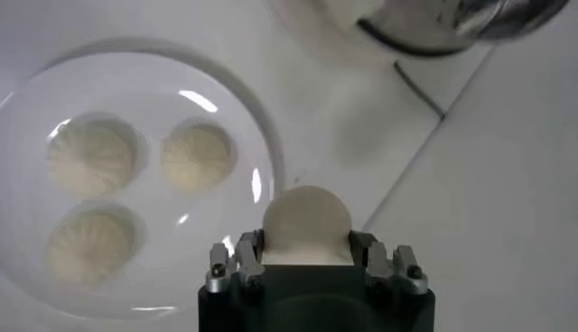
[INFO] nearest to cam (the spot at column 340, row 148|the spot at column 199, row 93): the spot at column 199, row 93
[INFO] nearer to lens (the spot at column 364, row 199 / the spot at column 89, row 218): the spot at column 89, row 218
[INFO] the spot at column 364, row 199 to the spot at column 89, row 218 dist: 16 in
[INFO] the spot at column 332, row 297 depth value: 5 in
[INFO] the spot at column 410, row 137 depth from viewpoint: 21 in
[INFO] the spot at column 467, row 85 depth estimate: 22 in
